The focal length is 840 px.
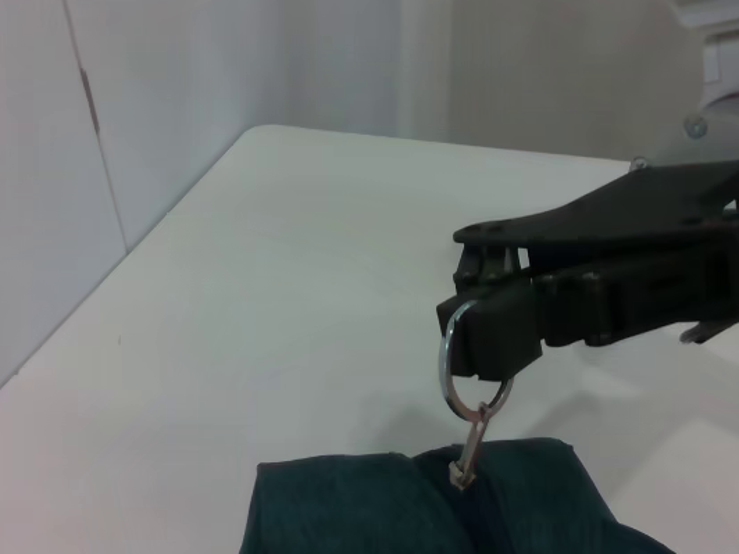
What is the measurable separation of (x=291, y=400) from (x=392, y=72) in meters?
0.793

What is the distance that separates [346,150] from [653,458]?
405 millimetres

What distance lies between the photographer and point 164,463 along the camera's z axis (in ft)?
1.531

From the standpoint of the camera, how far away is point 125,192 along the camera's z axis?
611mm

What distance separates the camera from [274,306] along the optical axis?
1.896 feet

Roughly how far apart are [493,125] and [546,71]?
130mm

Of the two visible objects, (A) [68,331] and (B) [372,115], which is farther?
(B) [372,115]

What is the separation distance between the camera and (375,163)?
2.427ft

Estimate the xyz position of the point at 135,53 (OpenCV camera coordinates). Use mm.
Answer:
(-163, -156, 586)

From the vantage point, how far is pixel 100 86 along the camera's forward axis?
556 mm

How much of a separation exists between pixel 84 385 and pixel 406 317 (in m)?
0.210

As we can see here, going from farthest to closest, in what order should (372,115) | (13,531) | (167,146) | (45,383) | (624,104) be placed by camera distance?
1. (624,104)
2. (372,115)
3. (167,146)
4. (45,383)
5. (13,531)

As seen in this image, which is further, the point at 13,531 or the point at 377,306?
the point at 377,306

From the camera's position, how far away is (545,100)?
1.447 metres

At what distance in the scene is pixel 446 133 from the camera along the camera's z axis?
1540 mm

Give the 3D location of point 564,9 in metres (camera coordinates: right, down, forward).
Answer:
(0.308, -0.425, 1.366)

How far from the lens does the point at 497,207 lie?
67.6 cm
